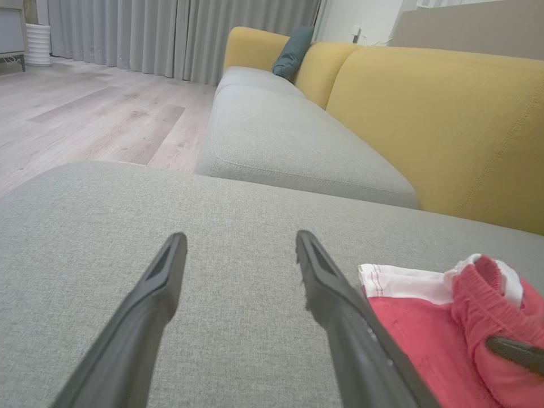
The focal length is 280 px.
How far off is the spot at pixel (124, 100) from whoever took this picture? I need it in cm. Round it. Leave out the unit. 207
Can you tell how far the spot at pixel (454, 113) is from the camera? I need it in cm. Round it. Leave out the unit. 74
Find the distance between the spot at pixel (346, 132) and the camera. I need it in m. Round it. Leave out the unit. 1.03
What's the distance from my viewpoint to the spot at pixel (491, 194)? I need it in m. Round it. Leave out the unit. 0.66
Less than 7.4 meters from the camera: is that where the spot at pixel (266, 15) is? yes
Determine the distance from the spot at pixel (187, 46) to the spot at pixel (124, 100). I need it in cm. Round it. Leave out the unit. 162
